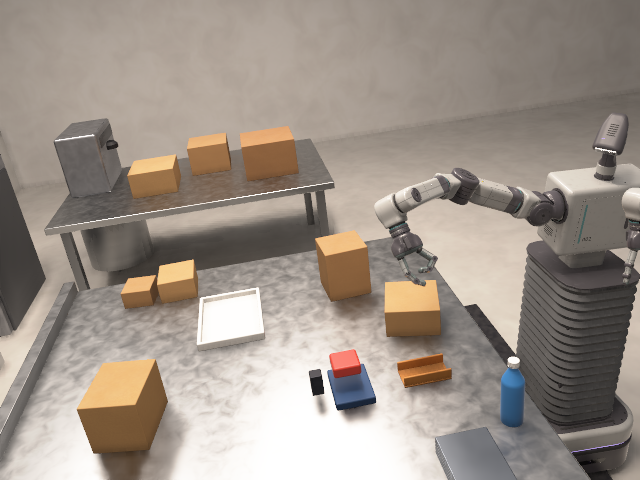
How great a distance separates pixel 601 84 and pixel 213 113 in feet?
17.352

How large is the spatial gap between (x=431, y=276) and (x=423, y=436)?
0.943 metres

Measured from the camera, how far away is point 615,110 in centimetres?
744.3

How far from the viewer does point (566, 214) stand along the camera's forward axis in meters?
2.076

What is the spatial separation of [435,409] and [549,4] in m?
7.155

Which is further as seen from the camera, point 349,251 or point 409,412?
point 349,251

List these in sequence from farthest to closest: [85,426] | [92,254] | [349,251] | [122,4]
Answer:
[122,4] > [92,254] > [349,251] > [85,426]

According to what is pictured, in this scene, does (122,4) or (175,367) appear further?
(122,4)

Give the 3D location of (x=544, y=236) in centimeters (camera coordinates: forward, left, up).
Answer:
(225.4, -87.0, 1.4)

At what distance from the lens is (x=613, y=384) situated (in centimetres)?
238.2

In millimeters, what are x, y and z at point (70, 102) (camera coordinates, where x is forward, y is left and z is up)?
(7058, 3027, 1668)

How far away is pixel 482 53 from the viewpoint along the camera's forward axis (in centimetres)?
757.9

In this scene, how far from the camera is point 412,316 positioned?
6.932 ft

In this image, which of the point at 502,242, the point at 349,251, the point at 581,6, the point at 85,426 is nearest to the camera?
the point at 85,426

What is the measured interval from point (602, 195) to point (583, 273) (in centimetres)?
34.2

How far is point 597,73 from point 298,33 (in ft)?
13.561

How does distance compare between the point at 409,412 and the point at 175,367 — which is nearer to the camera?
the point at 409,412

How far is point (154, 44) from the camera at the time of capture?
22.754 feet

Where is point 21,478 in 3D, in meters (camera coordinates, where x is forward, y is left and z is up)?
(1.738, 0.892, -0.712)

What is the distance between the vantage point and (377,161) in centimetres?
671.3

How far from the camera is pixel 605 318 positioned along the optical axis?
223.5 centimetres

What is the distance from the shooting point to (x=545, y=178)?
5647mm

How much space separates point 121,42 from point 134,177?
11.541ft
